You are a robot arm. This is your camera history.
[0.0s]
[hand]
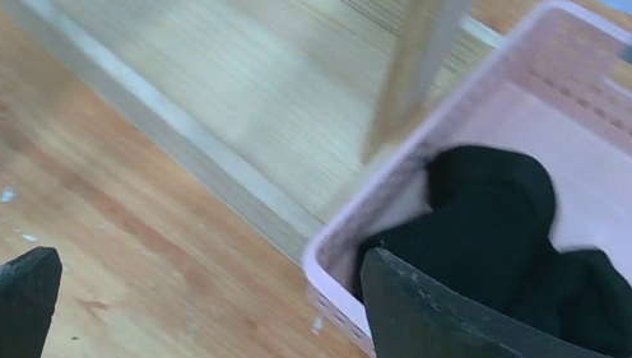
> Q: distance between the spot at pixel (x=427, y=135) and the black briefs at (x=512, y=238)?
The distance is about 0.082 m.
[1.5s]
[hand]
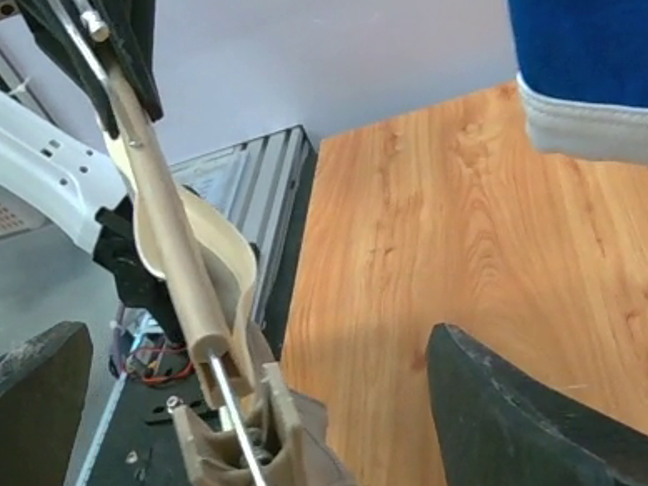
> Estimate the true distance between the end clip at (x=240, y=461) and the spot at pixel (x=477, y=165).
The distance is about 0.530 m.
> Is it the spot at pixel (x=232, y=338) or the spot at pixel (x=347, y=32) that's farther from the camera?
Farther: the spot at pixel (x=347, y=32)
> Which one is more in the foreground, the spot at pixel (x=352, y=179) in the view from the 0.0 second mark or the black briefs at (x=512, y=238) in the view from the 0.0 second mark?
The closer one is the black briefs at (x=512, y=238) in the view from the 0.0 second mark.
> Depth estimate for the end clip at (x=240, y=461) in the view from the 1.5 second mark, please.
About 0.163 m.
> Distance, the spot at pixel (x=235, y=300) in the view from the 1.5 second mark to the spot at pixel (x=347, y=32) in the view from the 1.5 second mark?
Straight line: 0.596 m.
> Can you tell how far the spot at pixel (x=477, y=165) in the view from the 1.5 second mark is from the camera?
The spot at pixel (x=477, y=165) in the view from the 1.5 second mark sits about 0.655 m away.
